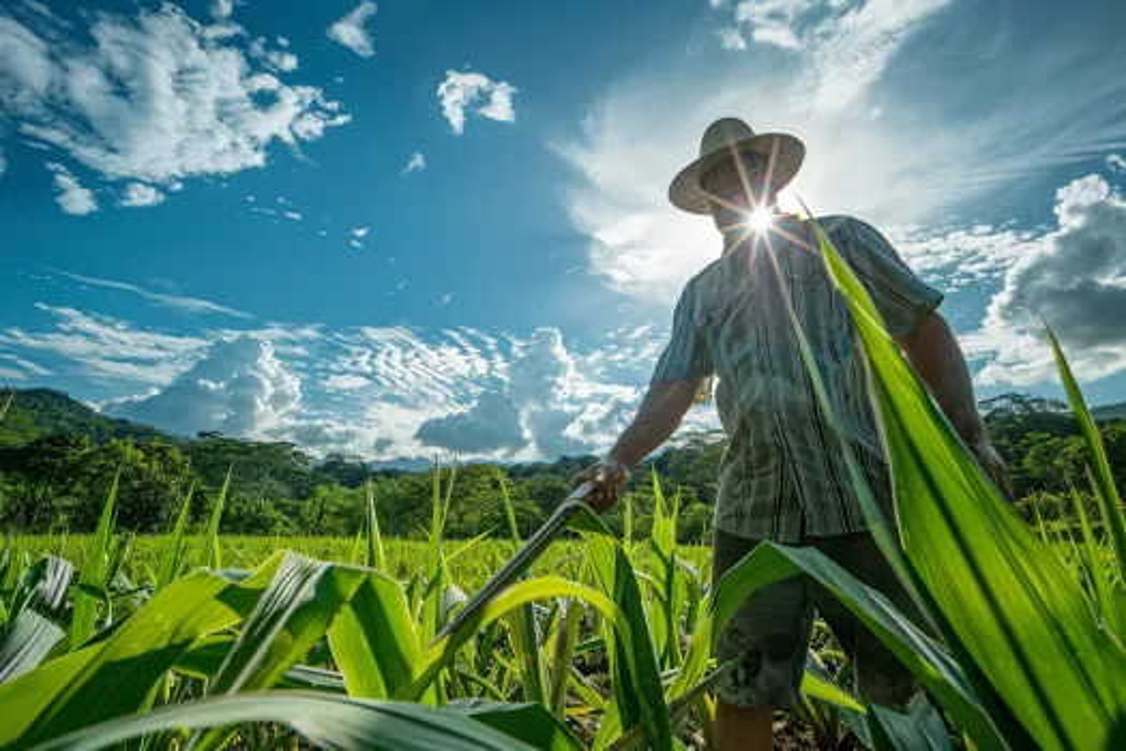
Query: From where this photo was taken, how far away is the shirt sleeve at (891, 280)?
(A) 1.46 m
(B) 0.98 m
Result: A
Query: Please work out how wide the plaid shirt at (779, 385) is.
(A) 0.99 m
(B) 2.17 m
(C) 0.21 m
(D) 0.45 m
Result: D
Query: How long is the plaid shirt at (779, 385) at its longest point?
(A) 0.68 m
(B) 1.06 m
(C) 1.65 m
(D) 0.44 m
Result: A
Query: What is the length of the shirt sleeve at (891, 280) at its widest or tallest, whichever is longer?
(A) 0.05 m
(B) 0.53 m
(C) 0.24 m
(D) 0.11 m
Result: C
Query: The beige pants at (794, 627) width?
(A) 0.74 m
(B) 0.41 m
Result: B
